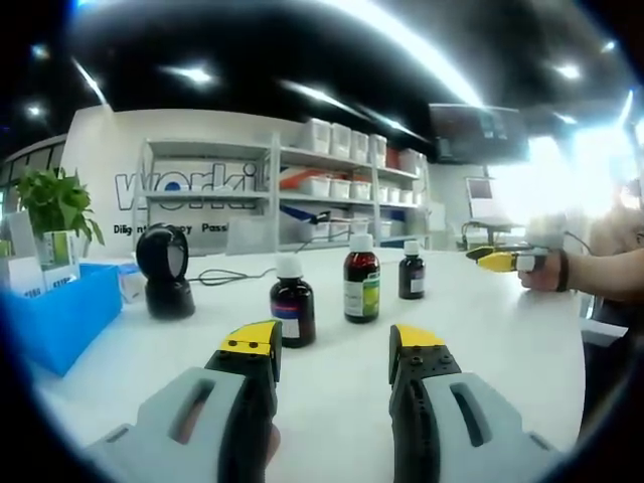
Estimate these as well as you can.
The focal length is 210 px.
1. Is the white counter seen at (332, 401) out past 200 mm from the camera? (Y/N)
N.
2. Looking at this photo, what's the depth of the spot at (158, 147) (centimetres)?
About 143.4 cm.
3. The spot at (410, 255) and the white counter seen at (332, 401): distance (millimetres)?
About 274 mm.
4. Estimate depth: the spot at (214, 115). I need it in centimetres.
About 202.7 cm.
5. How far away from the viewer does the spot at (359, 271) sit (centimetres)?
About 25.8 cm.
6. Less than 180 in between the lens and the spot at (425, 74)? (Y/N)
Y.
